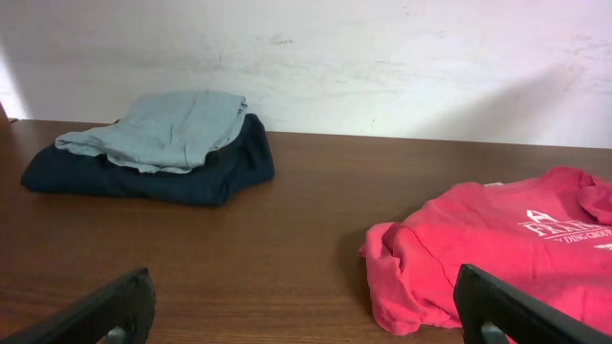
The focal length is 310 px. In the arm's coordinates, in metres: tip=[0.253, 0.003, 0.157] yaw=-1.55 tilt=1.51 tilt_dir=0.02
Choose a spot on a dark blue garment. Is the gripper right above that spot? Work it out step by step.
Dark blue garment: pixel (62, 172)
Where the gripper would land: below the picture
Offset right in the picture ~ -0.306 m
Offset up in the picture ~ 0.275 m
Picture right, in the arm's axes = (cos(yaw), sin(yaw)) = (cos(-1.55), sin(-1.55)) = (0.021, -1.000)
Picture up, in the arm's axes = (-sin(yaw), cos(yaw)) = (1.000, 0.021)
Move = offset right * picture right + offset up * picture up = -0.306 * (0.021, -1.000) + 0.275 * (1.000, 0.021) = (0.269, 0.312) m
Target = tip + move = (0.253, 0.003) + (0.269, 0.312) = (0.522, 0.315) m
Distance to move = sqrt(0.269**2 + 0.312**2) = 0.412 m
Lined up (within 0.02 m)? 0.412 >= 0.02, so no
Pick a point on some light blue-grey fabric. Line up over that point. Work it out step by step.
Light blue-grey fabric: pixel (179, 124)
Where the gripper would land: below the picture
Offset right in the picture ~ -0.174 m
Offset up in the picture ~ 0.345 m
Picture right, in the arm's axes = (cos(yaw), sin(yaw)) = (cos(-1.55), sin(-1.55)) = (0.021, -1.000)
Picture up, in the arm's axes = (-sin(yaw), cos(yaw)) = (1.000, 0.021)
Move = offset right * picture right + offset up * picture up = -0.174 * (0.021, -1.000) + 0.345 * (1.000, 0.021) = (0.341, 0.181) m
Target = tip + move = (0.253, 0.003) + (0.341, 0.181) = (0.594, 0.184) m
Distance to move = sqrt(0.341**2 + 0.181**2) = 0.386 m
Lined up before the move (within 0.02 m)? 0.386 >= 0.02, so no
